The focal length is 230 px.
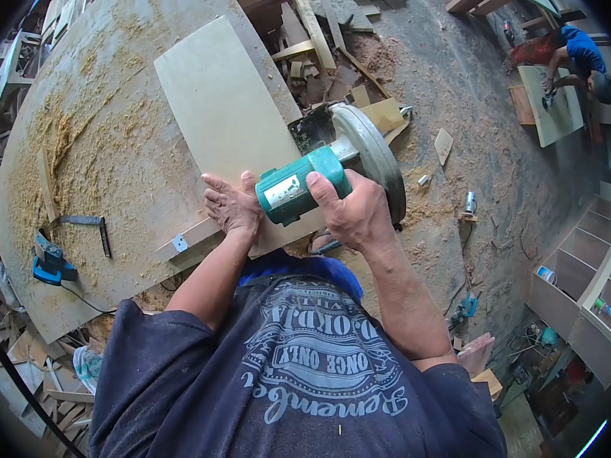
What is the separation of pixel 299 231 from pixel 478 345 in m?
2.185

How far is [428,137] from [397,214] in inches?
44.98

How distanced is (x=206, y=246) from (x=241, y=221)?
0.505ft

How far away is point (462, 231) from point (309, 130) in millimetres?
1553

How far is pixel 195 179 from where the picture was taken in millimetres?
484

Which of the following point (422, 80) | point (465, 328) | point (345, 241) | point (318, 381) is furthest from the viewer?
point (465, 328)

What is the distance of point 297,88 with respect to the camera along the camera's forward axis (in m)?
0.983

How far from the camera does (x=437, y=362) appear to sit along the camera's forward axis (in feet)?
0.818

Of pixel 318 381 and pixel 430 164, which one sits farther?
pixel 430 164

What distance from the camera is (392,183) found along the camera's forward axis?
290 mm

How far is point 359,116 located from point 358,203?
0.138 meters

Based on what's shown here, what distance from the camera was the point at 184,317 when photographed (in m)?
0.243

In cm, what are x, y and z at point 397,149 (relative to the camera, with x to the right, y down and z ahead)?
(50.8, -44.5, 118.0)

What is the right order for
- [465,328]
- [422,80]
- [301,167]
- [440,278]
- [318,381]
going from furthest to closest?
[465,328] > [440,278] > [422,80] > [301,167] > [318,381]

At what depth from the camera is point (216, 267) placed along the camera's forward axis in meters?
0.337

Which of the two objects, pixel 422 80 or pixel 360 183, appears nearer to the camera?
pixel 360 183

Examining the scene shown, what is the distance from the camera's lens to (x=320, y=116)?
15.75 inches

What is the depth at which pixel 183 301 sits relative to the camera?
25.9cm

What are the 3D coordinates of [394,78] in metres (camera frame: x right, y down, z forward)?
(0.514, -0.874, 1.075)

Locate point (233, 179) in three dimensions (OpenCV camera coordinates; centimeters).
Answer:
(-14.8, -10.1, 45.4)

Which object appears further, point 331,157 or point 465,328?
point 465,328

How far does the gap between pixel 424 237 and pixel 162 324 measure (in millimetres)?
1433

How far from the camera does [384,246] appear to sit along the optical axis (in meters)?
0.265
